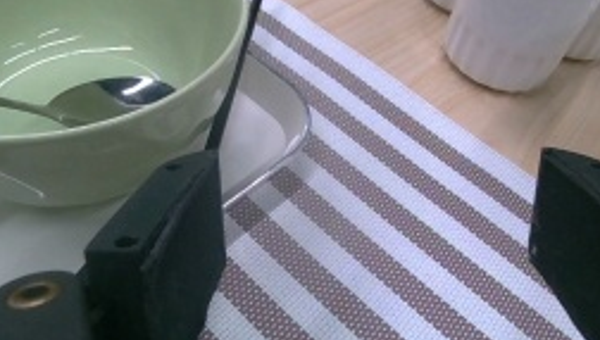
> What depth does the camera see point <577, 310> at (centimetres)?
9cm.
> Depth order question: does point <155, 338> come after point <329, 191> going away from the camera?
Nope.
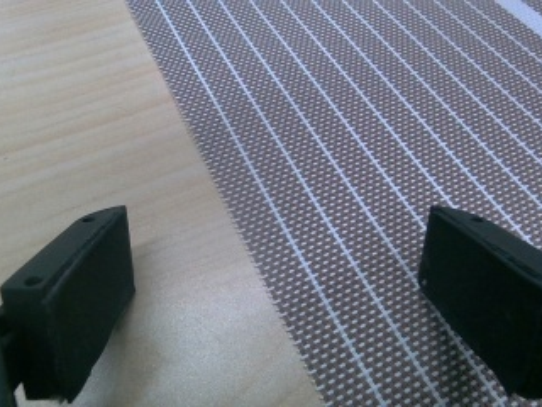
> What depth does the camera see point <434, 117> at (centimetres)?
14cm.
